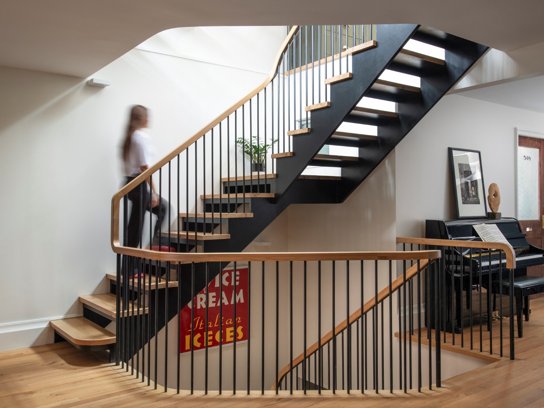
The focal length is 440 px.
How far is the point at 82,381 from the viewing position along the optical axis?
3.17 meters

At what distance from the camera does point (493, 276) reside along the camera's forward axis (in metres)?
4.74

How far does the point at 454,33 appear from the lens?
322 cm

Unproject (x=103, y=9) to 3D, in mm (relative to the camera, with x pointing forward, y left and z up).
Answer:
(2748, 1040, 1200)

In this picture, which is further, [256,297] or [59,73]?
[256,297]

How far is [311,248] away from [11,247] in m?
3.34

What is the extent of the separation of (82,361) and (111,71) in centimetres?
287

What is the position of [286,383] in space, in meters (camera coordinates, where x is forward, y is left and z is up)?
(5.09, -0.17, -2.07)

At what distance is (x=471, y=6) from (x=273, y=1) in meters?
1.25

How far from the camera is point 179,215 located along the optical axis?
191 inches

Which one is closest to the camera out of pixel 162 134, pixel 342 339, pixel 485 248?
pixel 342 339

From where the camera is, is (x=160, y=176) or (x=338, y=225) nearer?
(x=160, y=176)

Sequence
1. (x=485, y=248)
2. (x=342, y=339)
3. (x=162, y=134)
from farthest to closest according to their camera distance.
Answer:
(x=162, y=134) → (x=485, y=248) → (x=342, y=339)

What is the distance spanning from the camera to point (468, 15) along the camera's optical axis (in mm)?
2879

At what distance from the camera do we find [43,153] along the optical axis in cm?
424

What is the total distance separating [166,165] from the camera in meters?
4.81

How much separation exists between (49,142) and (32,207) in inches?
24.9

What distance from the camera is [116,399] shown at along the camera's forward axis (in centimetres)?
282

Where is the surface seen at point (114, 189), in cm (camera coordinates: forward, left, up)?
(465, 164, 15)

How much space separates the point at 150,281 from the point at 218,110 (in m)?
2.79

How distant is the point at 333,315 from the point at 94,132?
311cm

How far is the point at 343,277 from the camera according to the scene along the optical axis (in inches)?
213

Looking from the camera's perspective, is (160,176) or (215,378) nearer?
(160,176)
